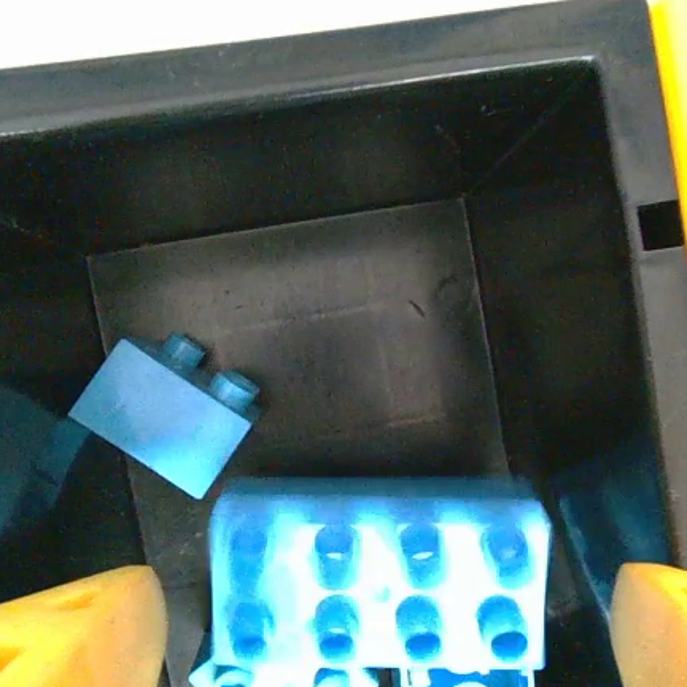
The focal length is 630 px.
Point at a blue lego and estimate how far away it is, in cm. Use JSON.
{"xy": [178, 419], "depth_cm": 12.8}
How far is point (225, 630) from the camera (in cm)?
12.4
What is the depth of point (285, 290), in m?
0.160
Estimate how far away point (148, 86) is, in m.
0.084
